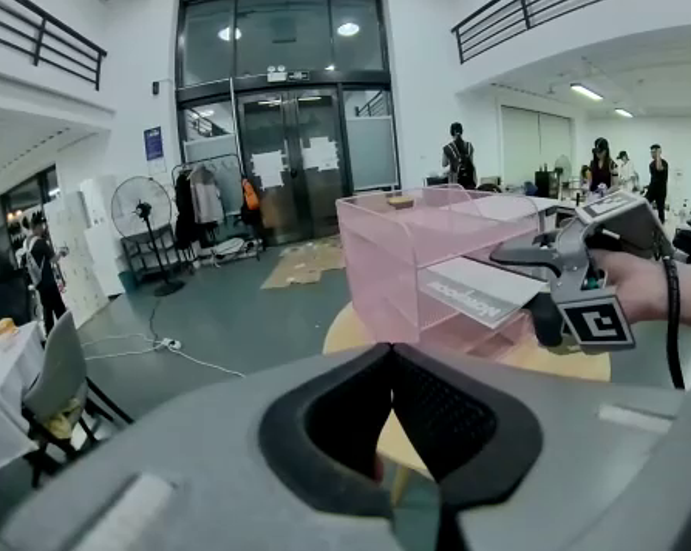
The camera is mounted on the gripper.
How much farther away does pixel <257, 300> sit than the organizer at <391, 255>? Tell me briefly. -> The range offset of pixel <257, 300> beyond the organizer at <391, 255> is 2.16 m.
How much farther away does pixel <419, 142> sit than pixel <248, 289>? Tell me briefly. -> The range offset of pixel <419, 142> beyond pixel <248, 289> is 0.63 m.
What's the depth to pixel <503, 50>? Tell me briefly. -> Pixel <503, 50> appears at a camera distance of 1.83 m.
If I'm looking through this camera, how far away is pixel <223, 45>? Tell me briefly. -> Looking through the camera, pixel <223, 45> is about 2.42 m away.
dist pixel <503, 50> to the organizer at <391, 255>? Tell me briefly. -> Going straight from pixel <503, 50> to the organizer at <391, 255> covers 4.05 m.
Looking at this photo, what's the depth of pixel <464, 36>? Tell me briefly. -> The camera sees pixel <464, 36> at a depth of 2.36 m.
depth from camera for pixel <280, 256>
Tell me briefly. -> From the lens, pixel <280, 256> is about 3.37 m away.
